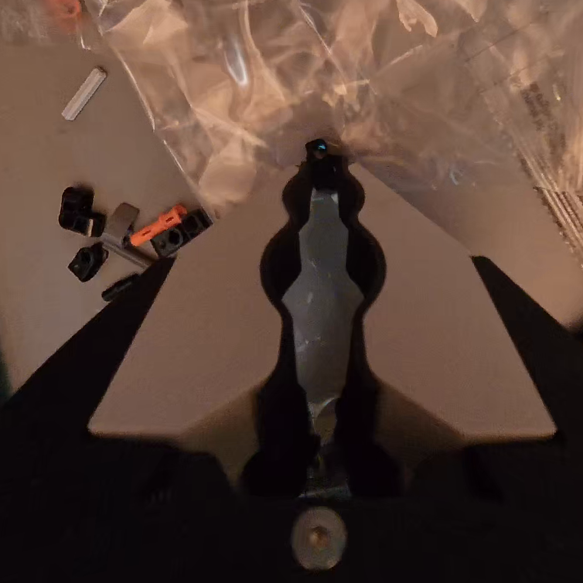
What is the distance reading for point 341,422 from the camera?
17.6 centimetres

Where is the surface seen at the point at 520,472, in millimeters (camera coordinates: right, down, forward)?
(29, 22, 62)

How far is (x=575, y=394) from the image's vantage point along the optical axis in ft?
0.23

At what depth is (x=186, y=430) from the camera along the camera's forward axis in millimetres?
69

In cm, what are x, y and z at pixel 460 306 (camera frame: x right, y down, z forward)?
(3.0, 0.2, 8.3)

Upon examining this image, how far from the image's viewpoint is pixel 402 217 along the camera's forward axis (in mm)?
104

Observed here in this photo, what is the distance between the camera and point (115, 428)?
70mm

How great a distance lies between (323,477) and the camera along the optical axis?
0.18 meters

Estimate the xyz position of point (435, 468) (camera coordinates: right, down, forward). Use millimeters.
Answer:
(18, 21, 63)

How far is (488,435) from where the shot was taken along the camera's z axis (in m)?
0.07

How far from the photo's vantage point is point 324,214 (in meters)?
0.16

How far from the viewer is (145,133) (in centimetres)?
16.9
